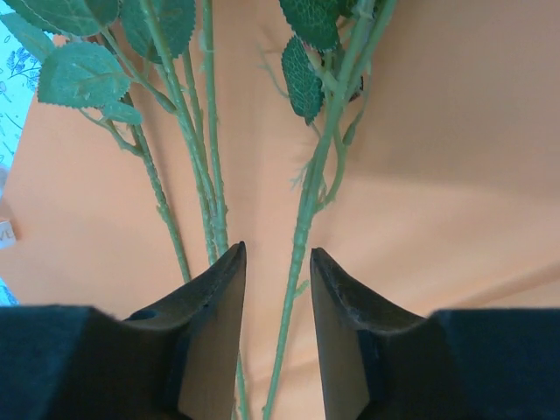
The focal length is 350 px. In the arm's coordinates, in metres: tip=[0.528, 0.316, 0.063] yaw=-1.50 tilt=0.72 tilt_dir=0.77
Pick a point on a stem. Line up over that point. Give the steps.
Stem: pixel (311, 184)
Spot straight below the gripper: (309, 228)
Offset right in the image ≈ 0.004 m
Offset up in the image ≈ 0.025 m
Image right, in the arm's axes = (cos(yaw), sin(yaw)) = (cos(-1.50), sin(-1.50)) = (0.071, -0.997)
Image up, in the arm's axes = (-sin(yaw), cos(yaw)) = (0.997, 0.071)
Move = offset right × image right + offset up × image up = 0.004 × (0.071, -0.997) + 0.025 × (0.997, 0.071) = (0.025, -0.002) m
Target = tip + move = (0.528, 0.316) + (0.025, -0.002) = (0.553, 0.314) m
Distance to move = √(0.025² + (-0.002)²) = 0.025 m
Lined up to begin with (within 0.02 m)? 0.025 ≥ 0.02, so no
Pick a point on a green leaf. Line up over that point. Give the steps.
Green leaf: pixel (82, 76)
Spot straight below the gripper: (309, 228)
Offset right in the image ≈ -0.086 m
Offset up in the image ≈ 0.072 m
Image right, in the arm's axes = (cos(yaw), sin(yaw)) = (cos(-1.50), sin(-1.50)) = (0.071, -0.997)
Image up, in the arm's axes = (-sin(yaw), cos(yaw)) = (0.997, 0.071)
Move = offset right × image right + offset up × image up = -0.086 × (0.071, -0.997) + 0.072 × (0.997, 0.071) = (0.066, 0.091) m
Target = tip + move = (0.528, 0.316) + (0.066, 0.091) = (0.594, 0.407) m
Distance to move = √(0.066² + 0.091²) = 0.112 m
Lined up to begin with (within 0.02 m)? 0.112 ≥ 0.02, so no
